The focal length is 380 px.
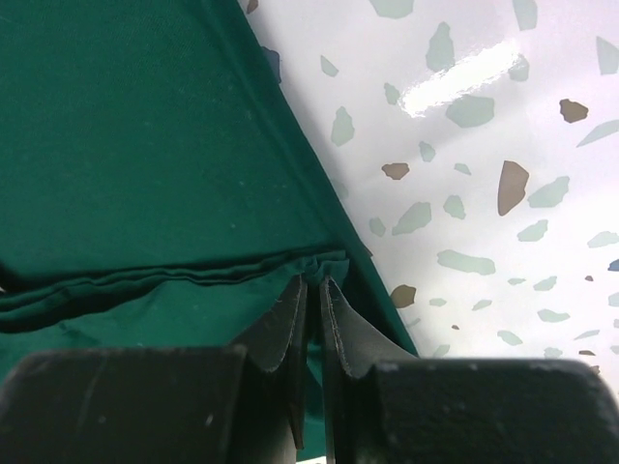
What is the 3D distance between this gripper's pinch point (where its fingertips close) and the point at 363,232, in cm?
4.7

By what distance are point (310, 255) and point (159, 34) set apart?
11.1 centimetres

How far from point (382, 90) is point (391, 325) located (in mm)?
127

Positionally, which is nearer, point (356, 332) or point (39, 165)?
point (356, 332)

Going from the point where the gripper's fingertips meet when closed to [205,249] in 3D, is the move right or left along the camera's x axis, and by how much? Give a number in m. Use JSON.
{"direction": "left", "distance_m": 0.055}

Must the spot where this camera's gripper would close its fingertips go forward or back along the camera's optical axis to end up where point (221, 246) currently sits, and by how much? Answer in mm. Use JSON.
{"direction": "forward", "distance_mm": 41}

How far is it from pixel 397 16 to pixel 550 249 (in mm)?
131

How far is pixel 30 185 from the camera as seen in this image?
0.568 ft

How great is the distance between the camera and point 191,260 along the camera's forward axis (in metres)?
0.198

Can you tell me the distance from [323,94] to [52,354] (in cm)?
13.0

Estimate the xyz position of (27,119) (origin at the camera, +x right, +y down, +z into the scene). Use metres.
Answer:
(-0.118, -0.048, 0.153)

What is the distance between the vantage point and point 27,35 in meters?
0.133

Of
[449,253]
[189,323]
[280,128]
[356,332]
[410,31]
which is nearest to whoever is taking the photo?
[356,332]

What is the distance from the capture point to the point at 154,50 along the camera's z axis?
0.134 m

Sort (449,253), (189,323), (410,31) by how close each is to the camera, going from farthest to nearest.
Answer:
(189,323) > (449,253) > (410,31)

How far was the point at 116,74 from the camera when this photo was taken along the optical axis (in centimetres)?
14.0

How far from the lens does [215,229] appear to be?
0.184 m

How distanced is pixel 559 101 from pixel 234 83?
4.74 inches

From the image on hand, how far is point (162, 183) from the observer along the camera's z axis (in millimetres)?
169

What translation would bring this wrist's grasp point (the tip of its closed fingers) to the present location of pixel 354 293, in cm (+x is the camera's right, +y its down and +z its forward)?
(2.1, 1.1, 5.2)

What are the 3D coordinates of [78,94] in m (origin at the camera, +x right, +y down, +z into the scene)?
(-0.092, -0.056, 0.146)

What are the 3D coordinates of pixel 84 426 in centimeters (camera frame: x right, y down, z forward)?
(-1.9, 1.5, 3.0)

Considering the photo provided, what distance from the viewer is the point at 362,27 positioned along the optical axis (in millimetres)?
128

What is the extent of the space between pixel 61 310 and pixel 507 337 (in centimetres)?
25.8

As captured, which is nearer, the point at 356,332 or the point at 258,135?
the point at 356,332

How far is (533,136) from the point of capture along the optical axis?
14.8 centimetres

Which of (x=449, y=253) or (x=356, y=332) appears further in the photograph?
(x=449, y=253)
